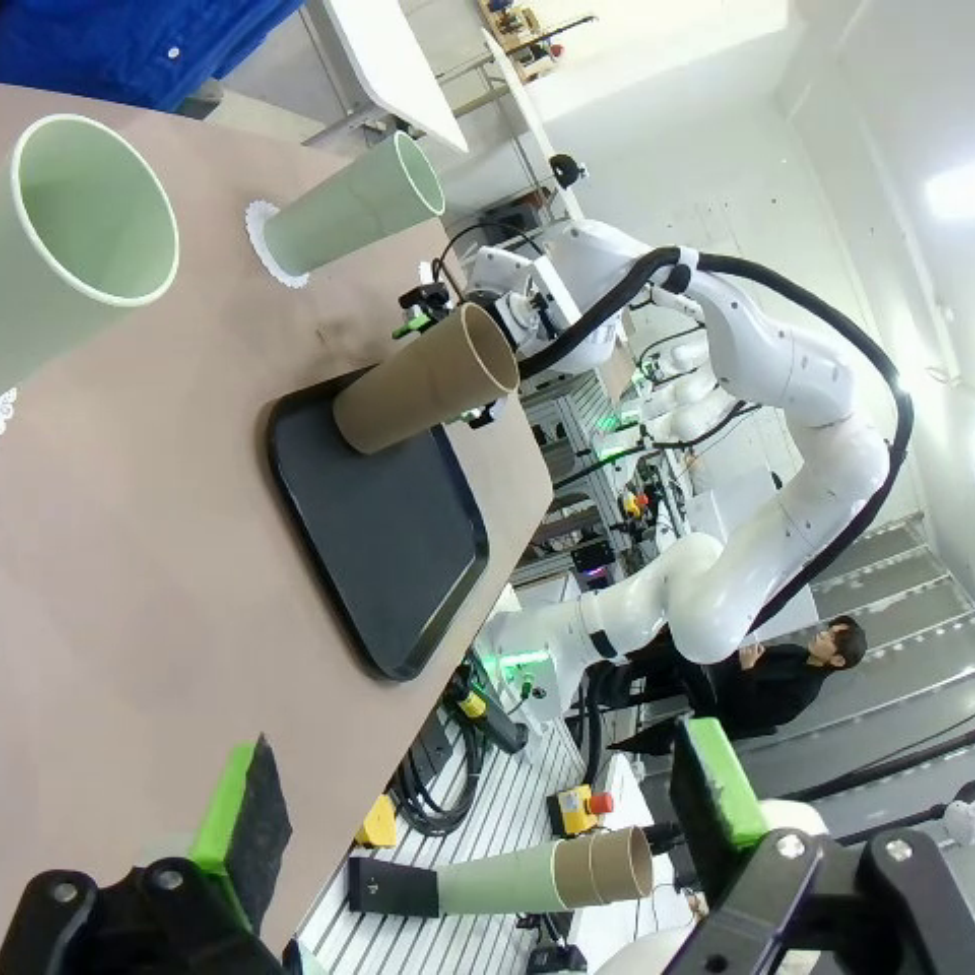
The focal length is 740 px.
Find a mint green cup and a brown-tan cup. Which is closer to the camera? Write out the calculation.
Mint green cup: at (68, 238), depth ≈ 26.8 cm
Brown-tan cup: at (460, 366), depth ≈ 60.0 cm
Depths: 26.8 < 60.0
Closer: mint green cup
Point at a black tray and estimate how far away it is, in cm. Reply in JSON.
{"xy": [393, 527], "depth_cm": 69.3}
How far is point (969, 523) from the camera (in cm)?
418.7
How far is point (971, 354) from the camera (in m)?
3.468
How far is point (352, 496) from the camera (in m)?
0.638
